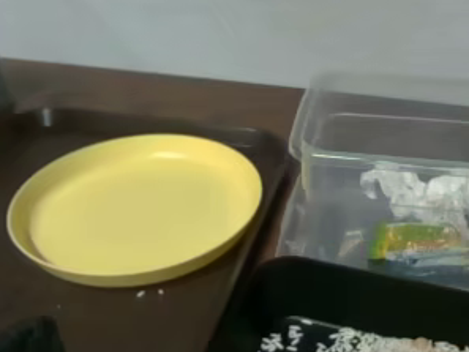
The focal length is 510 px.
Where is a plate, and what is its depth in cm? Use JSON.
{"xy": [136, 209], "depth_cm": 40.0}
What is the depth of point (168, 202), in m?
0.41
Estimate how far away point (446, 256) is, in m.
0.34
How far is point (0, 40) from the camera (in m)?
0.68
